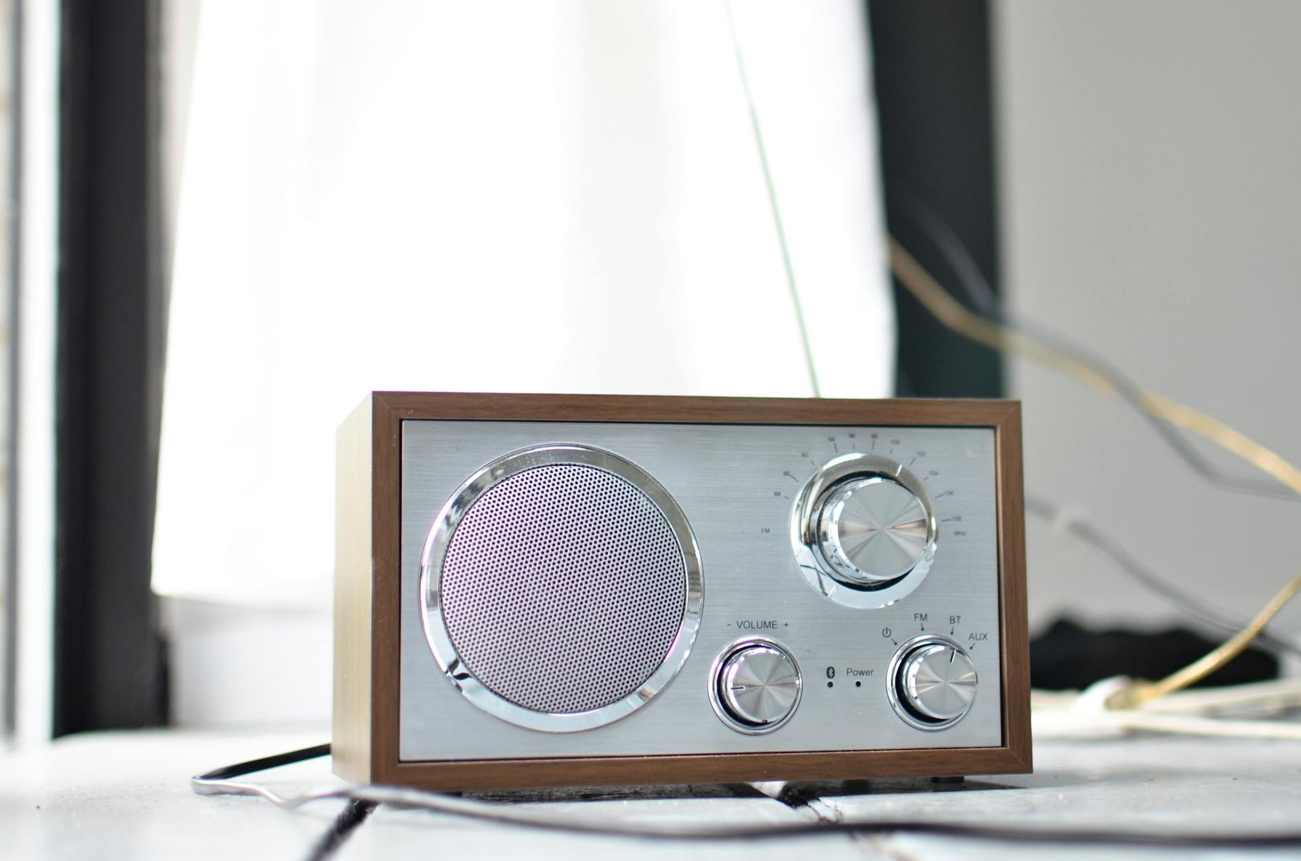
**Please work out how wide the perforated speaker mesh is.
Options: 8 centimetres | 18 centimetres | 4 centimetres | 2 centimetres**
8 centimetres

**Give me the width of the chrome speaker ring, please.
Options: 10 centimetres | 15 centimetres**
10 centimetres

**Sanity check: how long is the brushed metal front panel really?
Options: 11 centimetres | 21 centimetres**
21 centimetres

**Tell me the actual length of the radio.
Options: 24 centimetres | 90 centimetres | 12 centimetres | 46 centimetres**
24 centimetres

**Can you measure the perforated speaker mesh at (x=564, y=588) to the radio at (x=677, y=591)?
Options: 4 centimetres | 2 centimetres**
4 centimetres

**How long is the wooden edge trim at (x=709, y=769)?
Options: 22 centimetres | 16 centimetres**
22 centimetres

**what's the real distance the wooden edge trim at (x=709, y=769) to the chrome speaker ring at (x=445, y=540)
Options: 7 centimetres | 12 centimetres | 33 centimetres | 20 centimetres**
12 centimetres

